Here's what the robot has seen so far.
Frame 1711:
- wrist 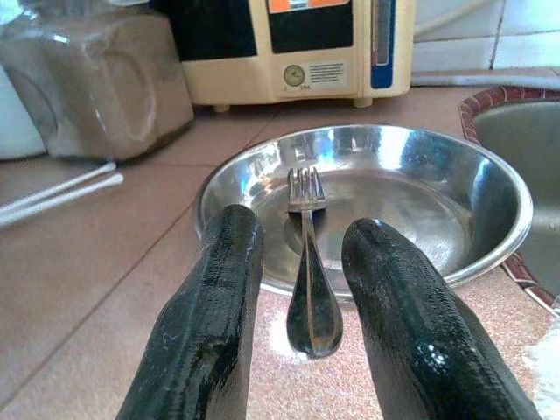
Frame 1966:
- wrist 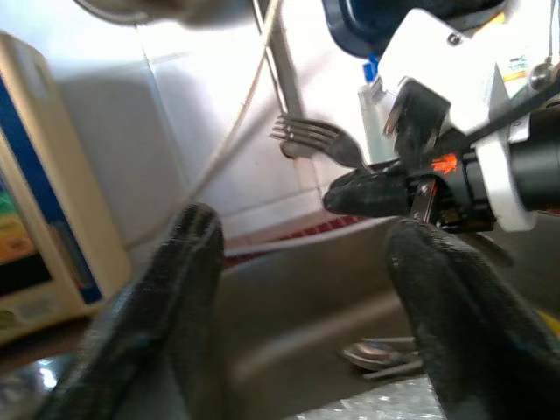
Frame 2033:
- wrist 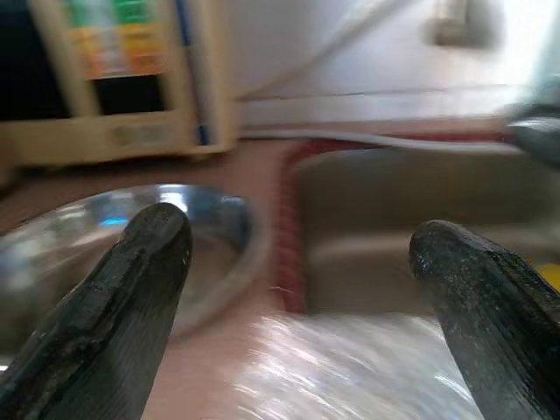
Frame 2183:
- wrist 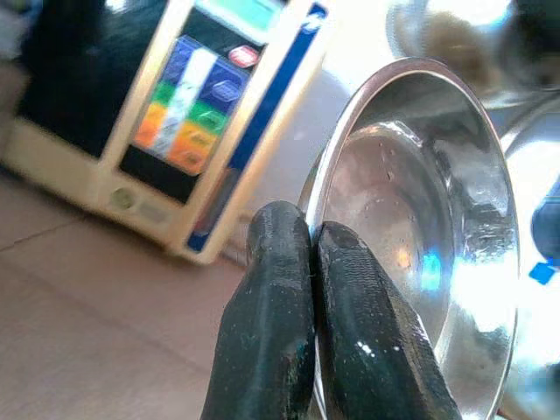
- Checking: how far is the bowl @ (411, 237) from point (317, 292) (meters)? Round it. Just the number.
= 0.14
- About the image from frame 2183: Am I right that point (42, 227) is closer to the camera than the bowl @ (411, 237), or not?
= nope
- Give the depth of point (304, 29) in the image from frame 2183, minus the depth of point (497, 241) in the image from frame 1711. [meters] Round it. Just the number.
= 0.15
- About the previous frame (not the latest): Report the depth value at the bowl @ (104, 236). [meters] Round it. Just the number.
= 0.24
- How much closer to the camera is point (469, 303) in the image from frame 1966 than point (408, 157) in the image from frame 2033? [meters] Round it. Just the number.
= 0.36
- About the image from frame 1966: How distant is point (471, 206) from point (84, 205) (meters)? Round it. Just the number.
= 0.35
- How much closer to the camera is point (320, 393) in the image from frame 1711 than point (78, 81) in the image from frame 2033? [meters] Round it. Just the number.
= 0.17
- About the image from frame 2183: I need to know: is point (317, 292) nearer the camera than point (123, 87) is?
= yep
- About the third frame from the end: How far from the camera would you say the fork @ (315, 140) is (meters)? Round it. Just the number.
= 0.49
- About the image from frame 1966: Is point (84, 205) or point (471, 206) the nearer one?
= point (471, 206)
